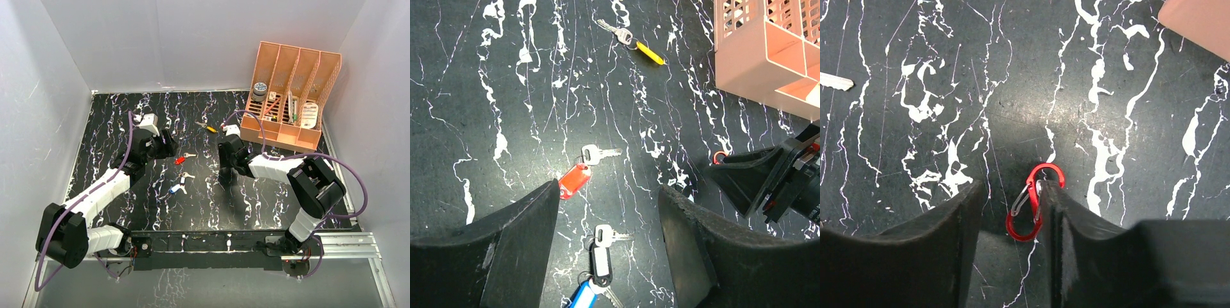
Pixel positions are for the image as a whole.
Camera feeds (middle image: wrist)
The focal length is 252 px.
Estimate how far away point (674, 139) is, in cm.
35.2
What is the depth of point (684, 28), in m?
0.400
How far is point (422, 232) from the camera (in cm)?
22.4
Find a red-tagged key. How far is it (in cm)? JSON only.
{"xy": [575, 180], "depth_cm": 28.4}
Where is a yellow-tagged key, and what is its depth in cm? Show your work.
Location: (648, 52)
Opposite edges: (636, 42), (664, 64)
Apparent size = √((664 − 636)² + (64 − 42)²) = 36 px
True size ≈ 5.1 cm
Depth = focal length × true size / apparent size = 252 × 5.1 / 36 = 35.7 cm
